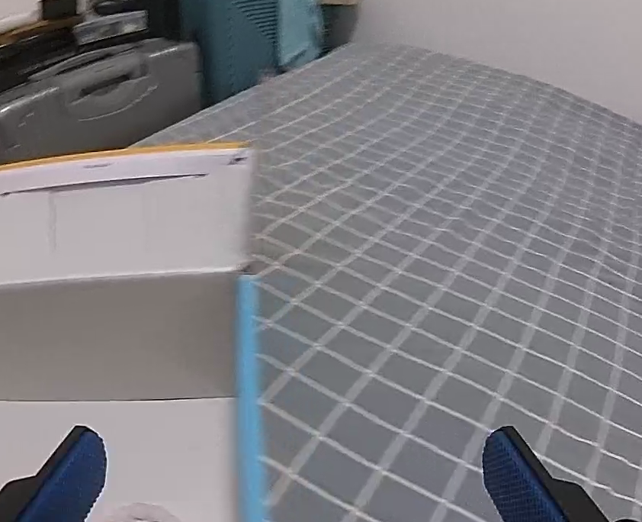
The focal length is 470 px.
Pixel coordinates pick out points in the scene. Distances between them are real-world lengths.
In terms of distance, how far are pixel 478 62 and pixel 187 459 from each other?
1.109 m

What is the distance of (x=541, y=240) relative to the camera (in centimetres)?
57.4

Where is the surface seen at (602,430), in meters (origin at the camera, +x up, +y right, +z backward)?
(-0.138, 0.244, -0.331)

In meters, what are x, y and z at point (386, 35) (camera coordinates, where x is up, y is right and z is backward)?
(0.616, 0.183, -1.171)

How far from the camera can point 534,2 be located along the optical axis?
0.909 m

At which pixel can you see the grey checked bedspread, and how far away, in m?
(515, 279), 0.500 m

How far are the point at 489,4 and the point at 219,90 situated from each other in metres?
0.677

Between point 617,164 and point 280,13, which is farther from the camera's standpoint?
point 280,13

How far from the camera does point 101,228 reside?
1.541 feet

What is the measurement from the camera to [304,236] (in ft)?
1.749

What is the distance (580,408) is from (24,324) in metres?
0.441

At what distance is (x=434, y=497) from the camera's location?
28.3cm

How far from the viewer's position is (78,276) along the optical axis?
253mm

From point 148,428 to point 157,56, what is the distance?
72.5 centimetres

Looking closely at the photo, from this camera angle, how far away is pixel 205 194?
48.6 cm

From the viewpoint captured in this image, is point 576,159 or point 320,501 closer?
point 320,501

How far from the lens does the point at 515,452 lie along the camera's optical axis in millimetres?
94

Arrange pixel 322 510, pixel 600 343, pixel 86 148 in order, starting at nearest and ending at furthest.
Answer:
pixel 322 510 → pixel 600 343 → pixel 86 148
